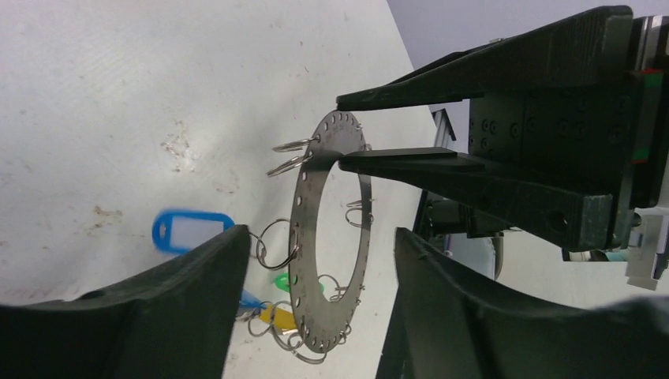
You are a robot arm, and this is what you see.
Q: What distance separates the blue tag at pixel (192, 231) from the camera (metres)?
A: Roughly 0.238 m
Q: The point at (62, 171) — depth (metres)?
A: Roughly 0.180 m
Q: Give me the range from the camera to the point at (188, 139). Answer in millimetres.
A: Roughly 244 mm
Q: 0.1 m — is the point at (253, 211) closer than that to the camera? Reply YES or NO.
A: NO
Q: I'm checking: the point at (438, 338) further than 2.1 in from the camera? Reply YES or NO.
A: YES
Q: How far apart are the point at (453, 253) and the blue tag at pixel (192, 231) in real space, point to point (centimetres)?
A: Roughly 61.8 cm
